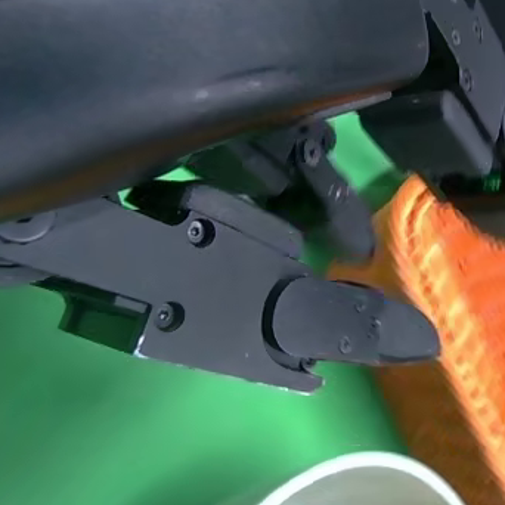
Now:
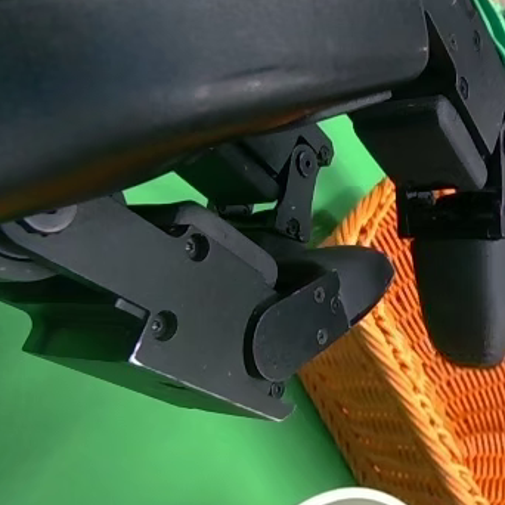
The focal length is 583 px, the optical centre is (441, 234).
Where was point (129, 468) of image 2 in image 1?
[184, 407]
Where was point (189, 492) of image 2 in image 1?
[239, 434]
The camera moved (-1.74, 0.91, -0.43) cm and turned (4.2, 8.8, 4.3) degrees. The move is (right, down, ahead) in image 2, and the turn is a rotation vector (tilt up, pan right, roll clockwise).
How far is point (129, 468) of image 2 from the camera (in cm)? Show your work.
Match in image 1: (184, 407)
Lens distortion: too large to triangulate
Depth by eye ≈ 23.3 cm
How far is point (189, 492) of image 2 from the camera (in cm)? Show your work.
Match in image 1: (239, 434)
Lens distortion: small
Without the rotation = (239, 434) rotated by (-4.2, -8.8, -4.3) degrees = (143, 519)
Shift in x = 143 - 189 = -46 px
Pixels from centre = 143 - 441 = -298 px
Depth = (focal length · move right - pixels from centre · move ahead) / shift = (583 · (-1.74) - (-298) · (-0.43)) / (-46) = (-1014.42 - 128.14) / (-46) = -1142.56 / (-46) = 24.8 cm
